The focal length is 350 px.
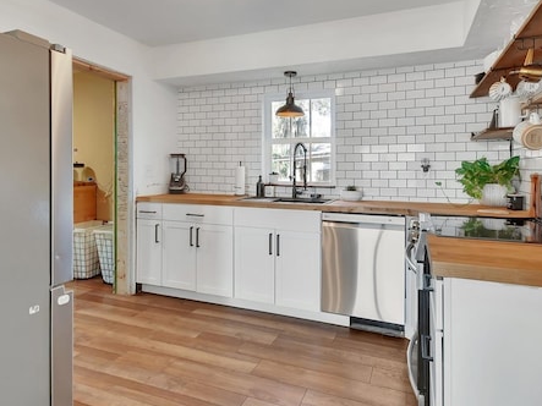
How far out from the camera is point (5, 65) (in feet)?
4.27

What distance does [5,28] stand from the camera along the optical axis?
2313 millimetres

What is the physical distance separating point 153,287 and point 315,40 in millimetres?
2728

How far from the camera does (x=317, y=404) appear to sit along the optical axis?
6.06 ft

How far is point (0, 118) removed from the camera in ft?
4.27

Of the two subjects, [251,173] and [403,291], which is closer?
[403,291]

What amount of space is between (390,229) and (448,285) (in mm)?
1509

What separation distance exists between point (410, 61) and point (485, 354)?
247cm

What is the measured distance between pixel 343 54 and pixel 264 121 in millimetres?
1093

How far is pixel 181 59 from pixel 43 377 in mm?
2879

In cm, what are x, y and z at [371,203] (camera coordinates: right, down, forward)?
(83, 0, 286)

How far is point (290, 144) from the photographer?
353 centimetres

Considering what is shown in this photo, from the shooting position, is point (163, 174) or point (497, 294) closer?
point (497, 294)

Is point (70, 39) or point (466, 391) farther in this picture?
point (70, 39)

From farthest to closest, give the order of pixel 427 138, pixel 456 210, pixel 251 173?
1. pixel 251 173
2. pixel 427 138
3. pixel 456 210

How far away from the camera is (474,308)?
102 cm

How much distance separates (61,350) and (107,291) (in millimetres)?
2210

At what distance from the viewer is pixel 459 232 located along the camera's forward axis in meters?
1.52

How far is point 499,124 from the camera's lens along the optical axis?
200 centimetres

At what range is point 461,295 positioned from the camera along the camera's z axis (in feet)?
3.37

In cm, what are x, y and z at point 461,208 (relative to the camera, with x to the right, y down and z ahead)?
(141, 4, 256)

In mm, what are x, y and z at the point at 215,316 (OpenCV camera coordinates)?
(-450, 929, 2974)

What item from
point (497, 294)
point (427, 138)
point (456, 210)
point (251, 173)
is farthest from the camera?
point (251, 173)
